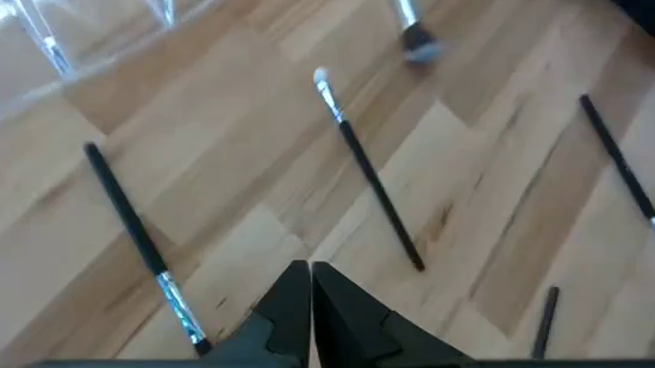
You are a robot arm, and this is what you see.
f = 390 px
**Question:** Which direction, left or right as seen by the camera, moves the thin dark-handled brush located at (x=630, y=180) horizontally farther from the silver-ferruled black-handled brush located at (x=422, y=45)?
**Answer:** right

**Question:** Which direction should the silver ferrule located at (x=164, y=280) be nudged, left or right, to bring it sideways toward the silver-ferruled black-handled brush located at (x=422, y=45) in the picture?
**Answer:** right

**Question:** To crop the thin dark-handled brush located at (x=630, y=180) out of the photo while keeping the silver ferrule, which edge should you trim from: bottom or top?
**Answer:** top

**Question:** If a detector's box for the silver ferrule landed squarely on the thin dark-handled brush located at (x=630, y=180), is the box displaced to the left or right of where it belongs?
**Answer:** right

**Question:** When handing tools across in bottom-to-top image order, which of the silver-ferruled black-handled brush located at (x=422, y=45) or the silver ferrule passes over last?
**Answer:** the silver-ferruled black-handled brush

